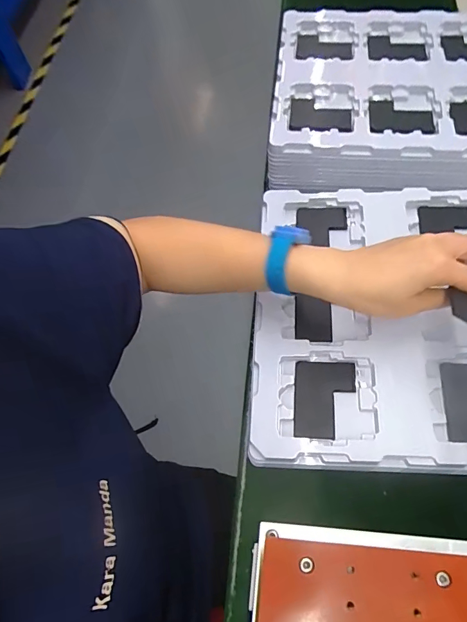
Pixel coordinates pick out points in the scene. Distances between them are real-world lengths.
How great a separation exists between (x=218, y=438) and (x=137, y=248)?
1.203ft

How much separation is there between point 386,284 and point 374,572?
0.208 m

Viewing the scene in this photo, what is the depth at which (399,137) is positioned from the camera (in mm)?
489

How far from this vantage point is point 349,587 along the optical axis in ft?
0.708

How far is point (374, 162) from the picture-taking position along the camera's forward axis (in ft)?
1.604

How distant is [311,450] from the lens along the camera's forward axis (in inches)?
12.96

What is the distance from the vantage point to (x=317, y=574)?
22.1 centimetres

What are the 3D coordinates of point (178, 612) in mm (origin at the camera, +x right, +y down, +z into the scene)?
(-65, 357, 417)

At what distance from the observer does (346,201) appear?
475mm

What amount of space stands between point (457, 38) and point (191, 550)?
774mm

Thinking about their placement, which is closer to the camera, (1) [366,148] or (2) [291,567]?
(2) [291,567]

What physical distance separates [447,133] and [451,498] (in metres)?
0.415

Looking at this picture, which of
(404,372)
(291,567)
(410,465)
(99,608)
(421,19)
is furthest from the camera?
(421,19)

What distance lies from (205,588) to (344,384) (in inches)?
12.18

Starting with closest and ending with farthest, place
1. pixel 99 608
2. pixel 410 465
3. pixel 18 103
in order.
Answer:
1. pixel 99 608
2. pixel 410 465
3. pixel 18 103

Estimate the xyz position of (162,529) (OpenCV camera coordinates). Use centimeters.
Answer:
(-9.0, 28.2, 47.2)

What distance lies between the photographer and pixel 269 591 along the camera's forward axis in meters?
0.224

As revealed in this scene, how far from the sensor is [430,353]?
0.365 meters

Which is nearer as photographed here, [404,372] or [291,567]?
[291,567]

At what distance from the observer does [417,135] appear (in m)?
0.488

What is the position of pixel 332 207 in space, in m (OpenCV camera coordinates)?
(0.120, -0.118, 0.481)

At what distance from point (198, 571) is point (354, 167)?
1.750 ft

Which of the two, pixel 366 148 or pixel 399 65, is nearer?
pixel 366 148
